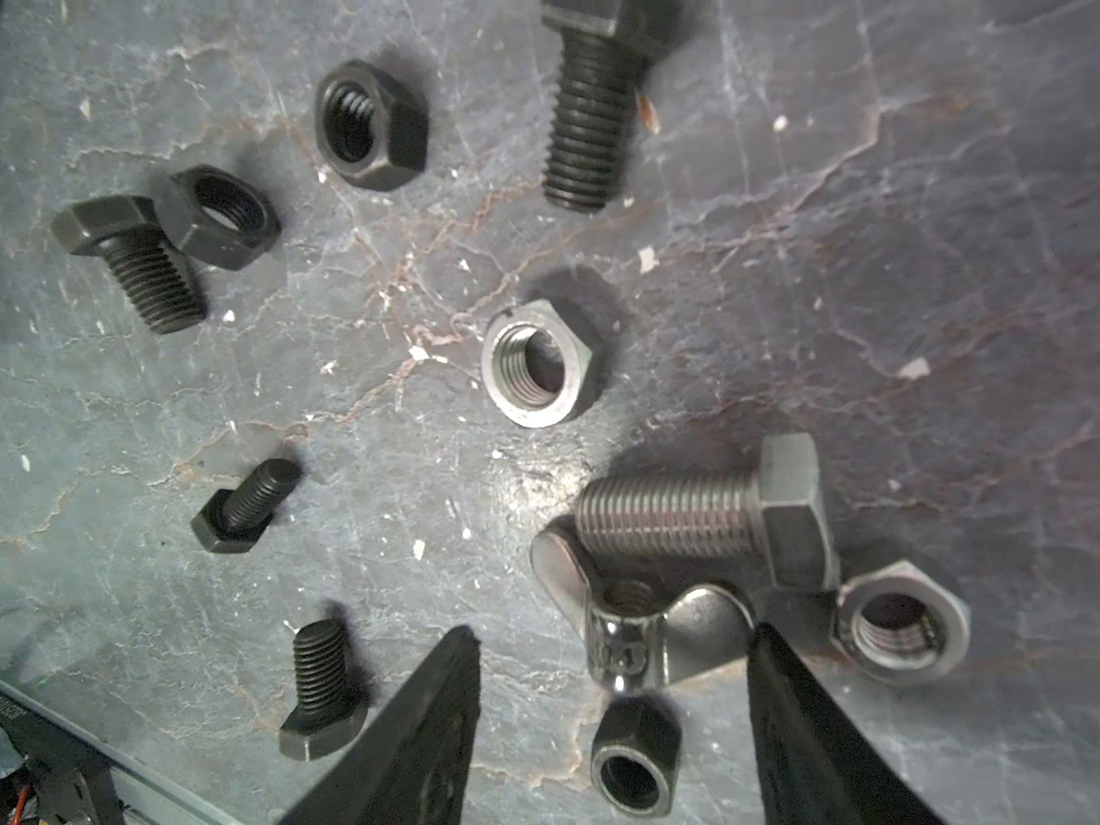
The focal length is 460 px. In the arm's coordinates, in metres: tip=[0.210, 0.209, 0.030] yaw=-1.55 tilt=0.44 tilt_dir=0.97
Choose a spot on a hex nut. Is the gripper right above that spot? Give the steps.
Hex nut: pixel (635, 743)
Where the gripper would land: (610, 654)
Error right in the image ~ 0.003 m
Error up in the image ~ -0.029 m
Image right, in the arm's axes = (cos(yaw), sin(yaw)) = (cos(-1.55), sin(-1.55)) = (0.021, -1.000)
Image up, in the arm's axes = (-sin(yaw), cos(yaw)) = (1.000, 0.021)
Move = error right * image right + error up * image up = 0.003 * (0.021, -1.000) + (-0.029) * (1.000, 0.021) = (-0.029, -0.004) m
Goal = tip + move = (0.210, 0.209) + (-0.029, -0.004) = (0.181, 0.205) m
Distance to move = sqrt((-0.029)**2 + (-0.004)**2) = 0.029 m
Lined up (within 0.02 m)? 0.029 >= 0.02, so no
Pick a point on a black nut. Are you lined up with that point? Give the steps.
Black nut: pixel (370, 115)
Where the gripper would land: (610, 654)
Error right in the image ~ -0.060 m
Error up in the image ~ 0.104 m
Image right, in the arm's axes = (cos(yaw), sin(yaw)) = (cos(-1.55), sin(-1.55)) = (0.021, -1.000)
Image up, in the arm's axes = (-sin(yaw), cos(yaw)) = (1.000, 0.021)
Move = error right * image right + error up * image up = -0.060 * (0.021, -1.000) + 0.104 * (1.000, 0.021) = (0.103, 0.062) m
Goal = tip + move = (0.210, 0.209) + (0.103, 0.062) = (0.313, 0.271) m
Distance to move = sqrt(0.103**2 + 0.062**2) = 0.120 m
Lined up (within 0.02 m)? 0.120 >= 0.02, so no
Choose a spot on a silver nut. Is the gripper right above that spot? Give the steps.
Silver nut: pixel (901, 625)
Where the gripper would land: (610, 654)
Error right in the image ~ 0.055 m
Error up in the image ~ 0.010 m
Image right, in the arm's axes = (cos(yaw), sin(yaw)) = (cos(-1.55), sin(-1.55)) = (0.021, -1.000)
Image up, in the arm's axes = (-sin(yaw), cos(yaw)) = (1.000, 0.021)
Move = error right * image right + error up * image up = 0.055 * (0.021, -1.000) + 0.010 * (1.000, 0.021) = (0.011, -0.055) m
Goal = tip + move = (0.210, 0.209) + (0.011, -0.055) = (0.221, 0.154) m
Distance to move = sqrt(0.011**2 + (-0.055)**2) = 0.056 m
Lined up (within 0.02 m)? 0.056 >= 0.02, so no
